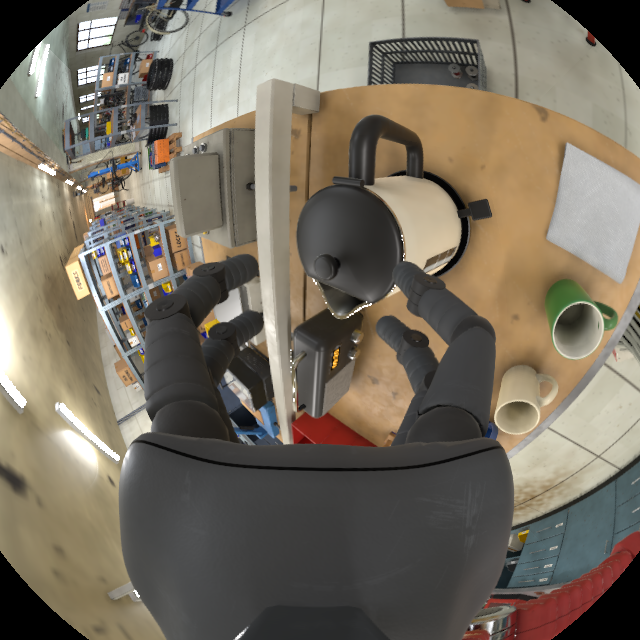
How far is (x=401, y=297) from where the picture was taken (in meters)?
0.43

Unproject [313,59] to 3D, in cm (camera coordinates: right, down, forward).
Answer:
(-4.4, -176.4, 90.8)

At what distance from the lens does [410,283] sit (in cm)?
10.7

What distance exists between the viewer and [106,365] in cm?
382.7

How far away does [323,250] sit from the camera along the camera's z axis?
0.21 metres

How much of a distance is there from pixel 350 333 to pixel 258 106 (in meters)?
0.47

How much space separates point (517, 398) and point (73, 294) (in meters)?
6.56

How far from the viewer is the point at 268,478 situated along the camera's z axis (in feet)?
0.09

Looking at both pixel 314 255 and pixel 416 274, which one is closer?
pixel 416 274

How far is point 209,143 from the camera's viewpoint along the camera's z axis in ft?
1.47

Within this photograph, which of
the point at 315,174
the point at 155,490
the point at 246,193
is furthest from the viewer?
the point at 246,193

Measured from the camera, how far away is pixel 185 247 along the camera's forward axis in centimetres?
325.1

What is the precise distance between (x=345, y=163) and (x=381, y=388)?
0.52 metres

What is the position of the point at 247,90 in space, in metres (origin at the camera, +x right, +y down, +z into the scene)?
(-0.646, -2.046, 1.342)

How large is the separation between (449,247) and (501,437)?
0.44 m

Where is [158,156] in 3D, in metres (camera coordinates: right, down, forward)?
(-2.442, -2.472, 2.400)

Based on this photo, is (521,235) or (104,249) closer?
(521,235)

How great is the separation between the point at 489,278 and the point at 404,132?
249 millimetres

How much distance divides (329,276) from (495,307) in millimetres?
297

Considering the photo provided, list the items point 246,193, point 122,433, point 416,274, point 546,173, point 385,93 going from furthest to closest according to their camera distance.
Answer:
point 122,433 → point 246,193 → point 385,93 → point 546,173 → point 416,274

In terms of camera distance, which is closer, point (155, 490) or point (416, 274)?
point (155, 490)

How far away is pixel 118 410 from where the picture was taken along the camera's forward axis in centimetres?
305.4

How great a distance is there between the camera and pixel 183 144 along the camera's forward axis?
2388 millimetres
